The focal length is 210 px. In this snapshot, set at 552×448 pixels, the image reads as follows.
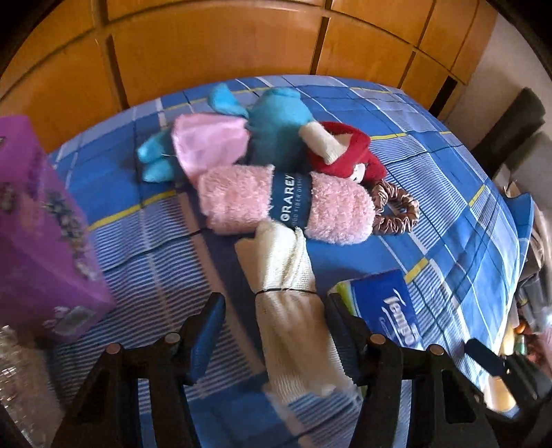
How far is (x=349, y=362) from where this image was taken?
0.246ft

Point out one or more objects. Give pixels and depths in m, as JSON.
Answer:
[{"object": "rolled cream cloth", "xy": [288, 296], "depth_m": 0.113}, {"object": "brown scrunchie", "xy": [397, 214], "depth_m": 0.169}, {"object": "pink fluffy towel roll", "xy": [286, 203], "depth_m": 0.133}, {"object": "red plush", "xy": [345, 155], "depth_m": 0.133}, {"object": "teal plush", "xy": [276, 121], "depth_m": 0.138}, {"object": "blue Tempo tissue pack", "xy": [386, 307], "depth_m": 0.111}]

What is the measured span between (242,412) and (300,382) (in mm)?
42

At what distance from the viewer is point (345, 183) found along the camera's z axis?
0.143 meters

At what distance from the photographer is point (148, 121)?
0.208m

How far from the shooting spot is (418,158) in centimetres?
24.4

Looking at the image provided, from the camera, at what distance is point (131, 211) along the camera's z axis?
0.495ft

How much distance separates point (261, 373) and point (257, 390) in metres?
0.012

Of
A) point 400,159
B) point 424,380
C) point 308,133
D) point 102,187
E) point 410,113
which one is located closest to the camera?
point 424,380

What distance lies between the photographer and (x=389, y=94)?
1.207 ft

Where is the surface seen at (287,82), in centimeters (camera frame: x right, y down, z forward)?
(2.2, -27.3, 29.2)

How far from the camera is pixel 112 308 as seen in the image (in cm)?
11.1

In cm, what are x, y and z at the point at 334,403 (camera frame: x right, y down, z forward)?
(3.8, 10.4, 10.3)

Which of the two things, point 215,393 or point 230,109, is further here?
point 230,109

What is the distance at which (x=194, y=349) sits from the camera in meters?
0.072

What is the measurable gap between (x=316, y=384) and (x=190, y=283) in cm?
10.1

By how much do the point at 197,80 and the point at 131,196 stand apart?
0.871 ft

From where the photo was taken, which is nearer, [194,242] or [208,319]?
[208,319]
